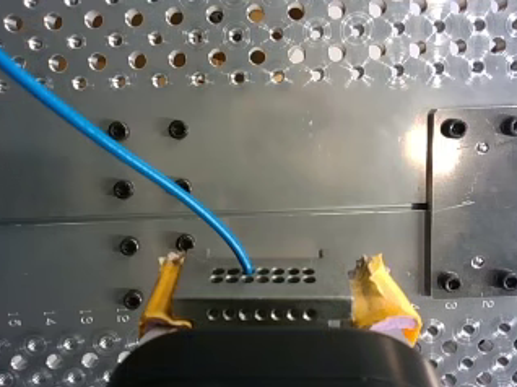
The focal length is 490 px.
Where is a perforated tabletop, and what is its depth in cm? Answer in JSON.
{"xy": [15, 342], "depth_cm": 27.2}
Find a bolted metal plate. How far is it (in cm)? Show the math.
Position in the image: (478, 199)
Edge pixels: (476, 297), (479, 108)
Span in pixels = sqrt((479 - 476)^2 + (297 - 108)^2) = 189 px
Actual span ≈ 9.9 cm
Depth = focal length * actual span / span in pixels = 490 * 9.9 / 189 = 25.7 cm
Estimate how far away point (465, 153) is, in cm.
25.0
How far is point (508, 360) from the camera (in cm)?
27.6
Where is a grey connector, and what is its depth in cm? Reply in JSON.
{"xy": [262, 275], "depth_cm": 11.4}
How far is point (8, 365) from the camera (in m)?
0.275
